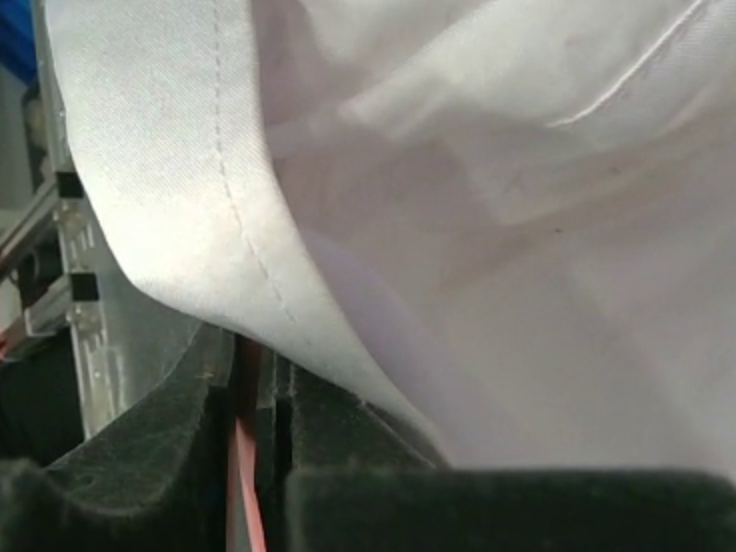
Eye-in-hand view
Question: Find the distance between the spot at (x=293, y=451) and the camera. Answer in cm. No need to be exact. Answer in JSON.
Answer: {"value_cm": 8}

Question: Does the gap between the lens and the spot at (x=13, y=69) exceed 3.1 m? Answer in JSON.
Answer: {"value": false}

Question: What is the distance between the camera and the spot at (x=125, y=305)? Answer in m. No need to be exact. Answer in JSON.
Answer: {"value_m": 0.75}

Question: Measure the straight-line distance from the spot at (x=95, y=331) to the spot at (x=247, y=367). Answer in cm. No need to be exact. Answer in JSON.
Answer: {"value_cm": 74}

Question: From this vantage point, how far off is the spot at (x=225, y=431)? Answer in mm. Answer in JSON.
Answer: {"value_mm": 87}

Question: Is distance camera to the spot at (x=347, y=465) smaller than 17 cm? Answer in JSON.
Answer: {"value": true}

